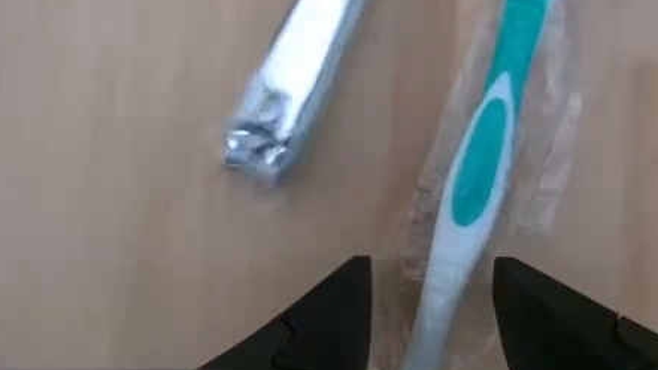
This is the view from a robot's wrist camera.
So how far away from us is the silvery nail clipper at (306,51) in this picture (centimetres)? Roughly 11.4 cm.
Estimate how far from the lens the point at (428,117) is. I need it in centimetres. Roughly 11.8 cm.
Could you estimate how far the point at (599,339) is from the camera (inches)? Roughly 2.4 in.
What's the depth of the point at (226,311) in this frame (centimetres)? Roughly 11.8 cm.
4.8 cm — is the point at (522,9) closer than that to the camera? No.
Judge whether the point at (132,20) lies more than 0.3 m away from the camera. No.
